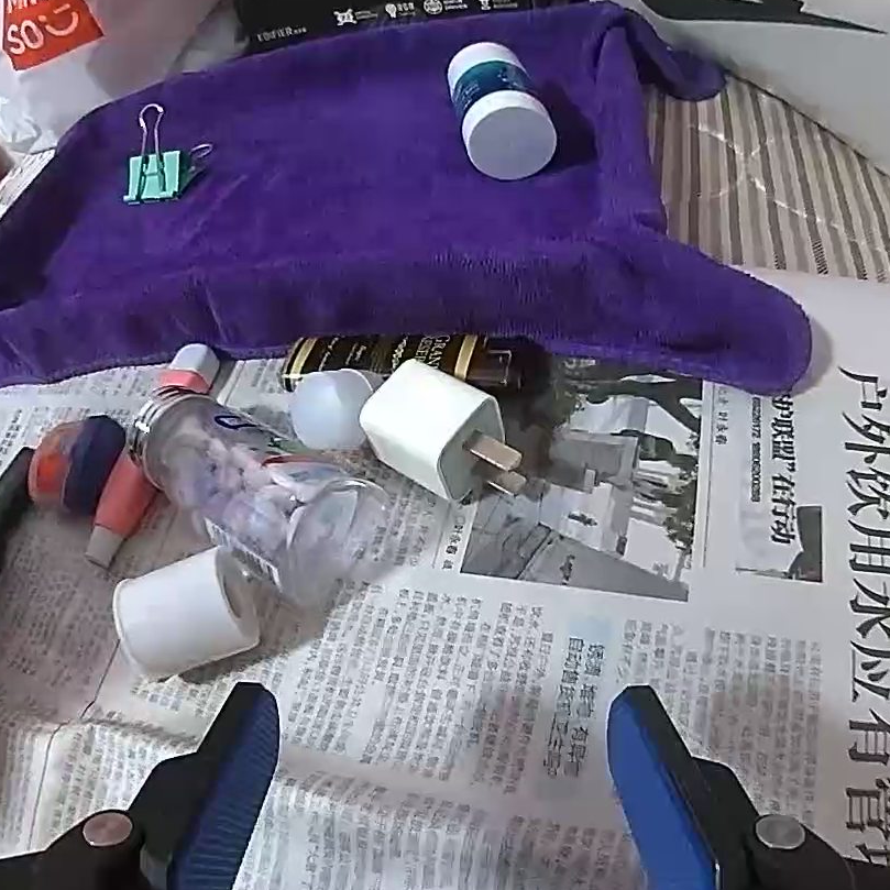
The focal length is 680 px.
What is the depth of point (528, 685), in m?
0.16
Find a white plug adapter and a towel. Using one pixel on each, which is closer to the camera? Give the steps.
White plug adapter: at (431, 425), depth ≈ 17.4 cm
Towel: at (340, 206), depth ≈ 26.4 cm
Compare the depths: 17.4 < 26.4
Closer to the camera: white plug adapter
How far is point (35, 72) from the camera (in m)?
0.34
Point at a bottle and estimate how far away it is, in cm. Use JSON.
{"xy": [292, 514], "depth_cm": 16.1}
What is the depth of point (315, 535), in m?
0.17
